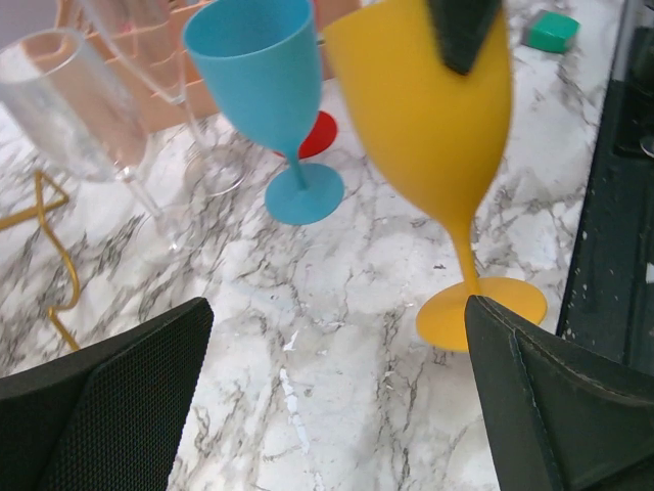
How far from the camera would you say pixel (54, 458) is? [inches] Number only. 2.9
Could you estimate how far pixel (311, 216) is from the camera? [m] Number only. 0.397
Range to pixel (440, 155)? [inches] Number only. 7.8
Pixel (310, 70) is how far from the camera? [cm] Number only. 29.1
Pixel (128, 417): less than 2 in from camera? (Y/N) N
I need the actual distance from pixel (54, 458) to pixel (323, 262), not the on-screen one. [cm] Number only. 29.7
